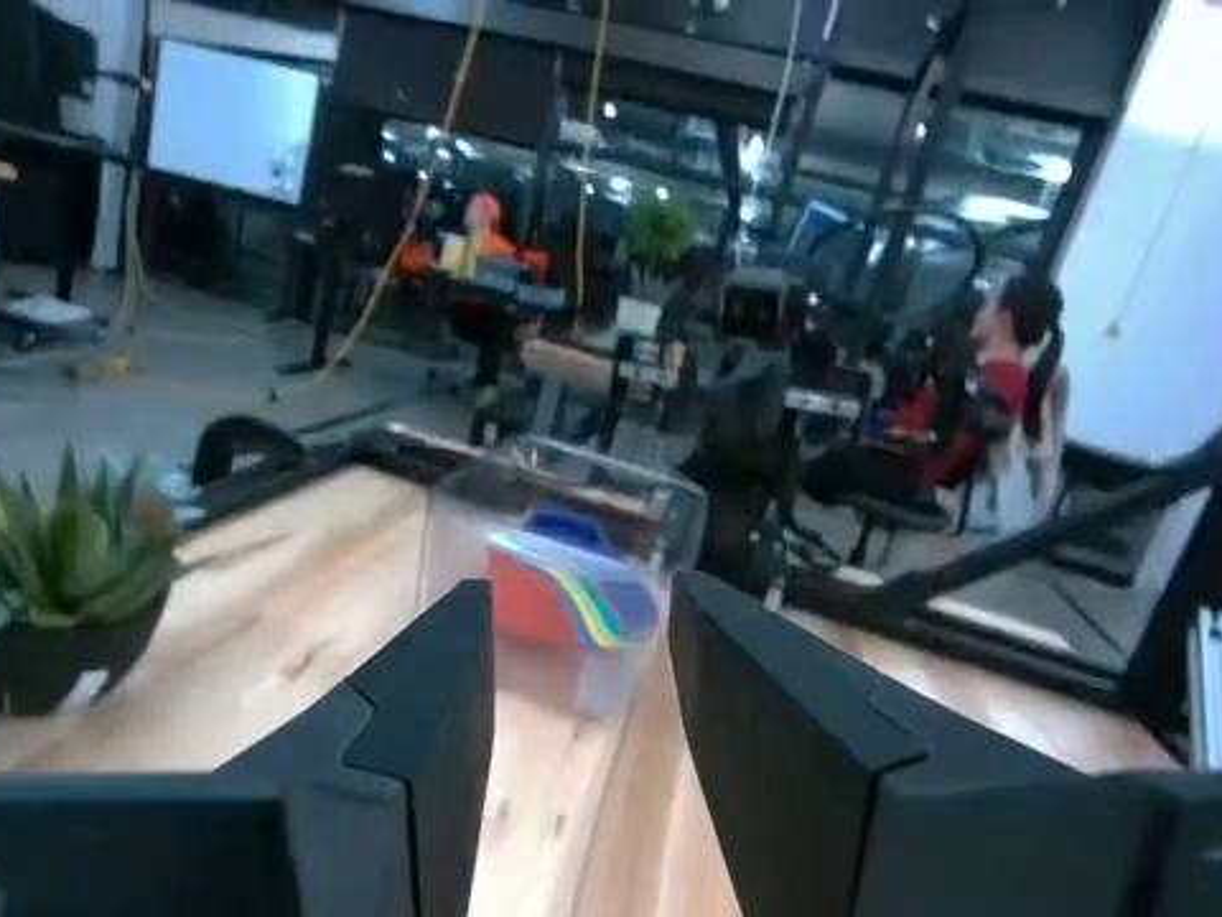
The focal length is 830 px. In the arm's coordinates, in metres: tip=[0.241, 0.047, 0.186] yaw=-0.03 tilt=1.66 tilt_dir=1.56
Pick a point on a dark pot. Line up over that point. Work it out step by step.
Dark pot: at (52, 671)
Where the gripper would land: below the image
Error right in the image ≈ -0.164 m
Error up in the image ≈ 0.214 m
Image right, in the arm's axes = (cos(yaw), sin(yaw)) = (cos(-0.03), sin(-0.03)) = (1.000, -0.030)
Image up, in the arm's axes = (-sin(yaw), cos(yaw)) = (0.030, 1.000)
Move = error right × image right + error up × image up = -0.164 × (1.000, -0.030) + 0.214 × (0.030, 1.000) = (-0.158, 0.219) m
New position = tip + move = (0.241, 0.047) + (-0.158, 0.219) = (0.083, 0.266) m
Distance to move = √((-0.158)² + 0.219²) = 0.270 m
Lined up before the move (within 0.02 m)? 0.270 ≥ 0.02, so no
